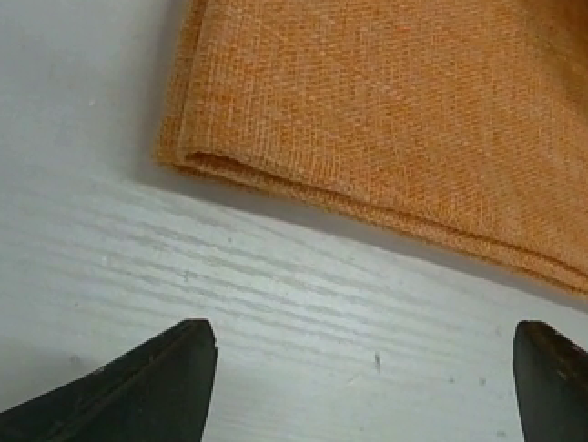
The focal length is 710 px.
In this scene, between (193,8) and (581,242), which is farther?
(581,242)

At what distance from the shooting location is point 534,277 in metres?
0.242

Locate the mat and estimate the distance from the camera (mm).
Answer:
[397, 51], 229 mm

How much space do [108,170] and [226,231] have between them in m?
0.036

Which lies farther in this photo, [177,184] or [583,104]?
[583,104]

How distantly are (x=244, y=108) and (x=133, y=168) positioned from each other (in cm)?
3.7

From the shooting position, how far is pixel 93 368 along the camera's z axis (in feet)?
0.623

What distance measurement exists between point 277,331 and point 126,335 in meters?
0.043

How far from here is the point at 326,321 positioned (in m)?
0.219

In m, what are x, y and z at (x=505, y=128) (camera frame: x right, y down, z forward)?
(0.074, -0.033, 0.246)

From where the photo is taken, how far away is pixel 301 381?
0.696 feet

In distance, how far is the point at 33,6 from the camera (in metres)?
0.199

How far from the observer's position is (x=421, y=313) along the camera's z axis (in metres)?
0.233

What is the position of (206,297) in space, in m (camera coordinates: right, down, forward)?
(-0.024, 0.022, 0.205)

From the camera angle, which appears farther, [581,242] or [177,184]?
[581,242]

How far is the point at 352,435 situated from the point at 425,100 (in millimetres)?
109

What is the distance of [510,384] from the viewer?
0.244 m

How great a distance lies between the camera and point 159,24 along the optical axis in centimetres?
21.3
